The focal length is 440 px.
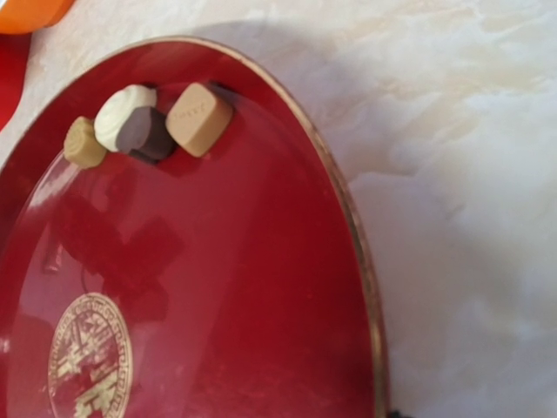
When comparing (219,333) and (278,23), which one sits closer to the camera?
(219,333)

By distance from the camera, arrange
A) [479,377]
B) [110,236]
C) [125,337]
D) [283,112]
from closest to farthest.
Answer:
[479,377]
[283,112]
[125,337]
[110,236]

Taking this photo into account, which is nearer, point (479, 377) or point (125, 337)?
point (479, 377)

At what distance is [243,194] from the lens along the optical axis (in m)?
0.160

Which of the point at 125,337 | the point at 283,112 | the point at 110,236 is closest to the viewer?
the point at 283,112

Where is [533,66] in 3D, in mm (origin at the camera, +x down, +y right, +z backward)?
(-42, 76, -115)

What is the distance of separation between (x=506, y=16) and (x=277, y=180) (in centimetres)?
9.3

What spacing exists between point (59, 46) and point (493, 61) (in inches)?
13.14

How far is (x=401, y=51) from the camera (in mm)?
143

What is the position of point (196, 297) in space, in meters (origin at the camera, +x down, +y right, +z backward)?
(0.032, -0.029, -0.160)

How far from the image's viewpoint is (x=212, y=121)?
171 mm

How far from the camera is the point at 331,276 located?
0.414 feet

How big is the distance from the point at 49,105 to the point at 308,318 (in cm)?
19.9

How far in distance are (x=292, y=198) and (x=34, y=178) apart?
7.68 inches

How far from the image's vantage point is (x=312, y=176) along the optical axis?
0.139 metres

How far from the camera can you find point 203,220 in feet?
0.553

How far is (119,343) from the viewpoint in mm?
177

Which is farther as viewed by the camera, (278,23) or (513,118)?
(278,23)

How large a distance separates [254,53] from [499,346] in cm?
14.7

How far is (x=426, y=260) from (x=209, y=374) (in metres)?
0.082

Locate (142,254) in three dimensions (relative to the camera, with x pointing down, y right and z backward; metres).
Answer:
(0.019, -0.057, -0.185)

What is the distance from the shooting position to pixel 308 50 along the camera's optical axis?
16.8 centimetres

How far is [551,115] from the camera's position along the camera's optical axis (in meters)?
0.109
